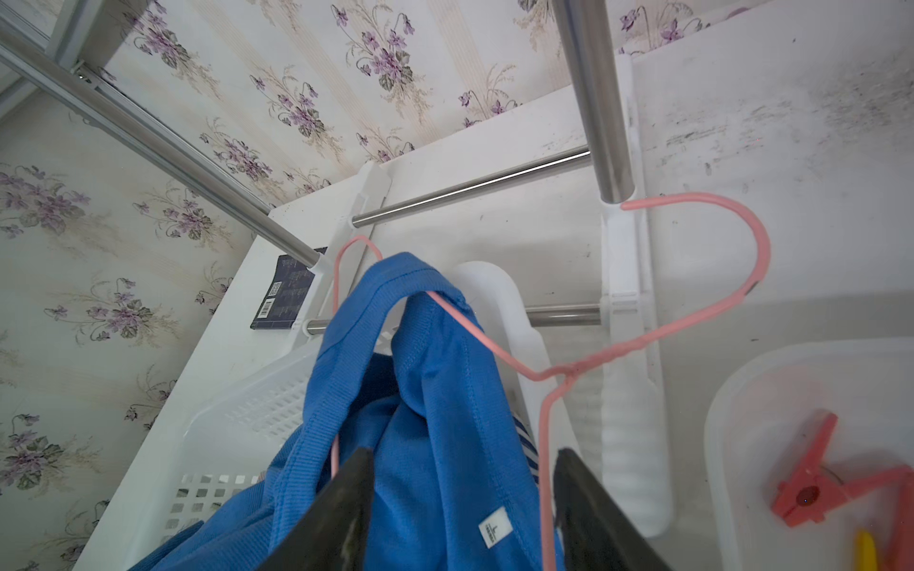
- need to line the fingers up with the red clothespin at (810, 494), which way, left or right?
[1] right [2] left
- 1
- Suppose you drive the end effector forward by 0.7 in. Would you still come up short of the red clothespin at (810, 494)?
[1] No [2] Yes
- 2
